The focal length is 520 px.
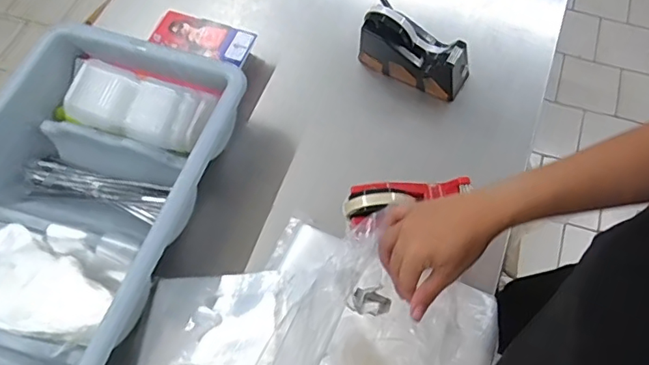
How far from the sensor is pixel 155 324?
675 mm

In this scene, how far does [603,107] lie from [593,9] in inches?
16.63

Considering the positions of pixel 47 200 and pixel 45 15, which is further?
pixel 45 15

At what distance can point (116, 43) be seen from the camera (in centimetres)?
75.5

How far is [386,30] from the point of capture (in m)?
0.705

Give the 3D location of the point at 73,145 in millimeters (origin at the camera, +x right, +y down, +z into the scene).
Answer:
(-317, -54, 759)

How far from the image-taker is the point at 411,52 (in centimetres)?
71.3

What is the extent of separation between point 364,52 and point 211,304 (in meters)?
0.399

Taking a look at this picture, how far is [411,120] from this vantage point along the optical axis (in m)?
0.811

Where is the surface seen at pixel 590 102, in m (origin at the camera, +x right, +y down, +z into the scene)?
(0.871, -0.259, 1.546)

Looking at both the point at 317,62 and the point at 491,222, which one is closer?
the point at 491,222

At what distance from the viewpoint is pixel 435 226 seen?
484 mm

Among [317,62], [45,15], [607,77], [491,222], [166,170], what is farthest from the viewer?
[45,15]

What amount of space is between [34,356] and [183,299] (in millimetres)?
153

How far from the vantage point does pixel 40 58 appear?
30.53 inches

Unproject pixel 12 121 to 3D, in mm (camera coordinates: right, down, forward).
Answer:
(-390, -85, 762)

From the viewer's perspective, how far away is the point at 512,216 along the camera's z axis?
1.515 feet

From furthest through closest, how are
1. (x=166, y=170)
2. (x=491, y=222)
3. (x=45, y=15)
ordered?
(x=45, y=15), (x=166, y=170), (x=491, y=222)

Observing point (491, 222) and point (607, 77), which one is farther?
point (607, 77)

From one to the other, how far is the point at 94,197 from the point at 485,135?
0.562 meters

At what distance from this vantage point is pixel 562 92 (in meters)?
1.555

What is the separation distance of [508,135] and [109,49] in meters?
0.601

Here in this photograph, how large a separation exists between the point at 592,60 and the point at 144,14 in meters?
1.438
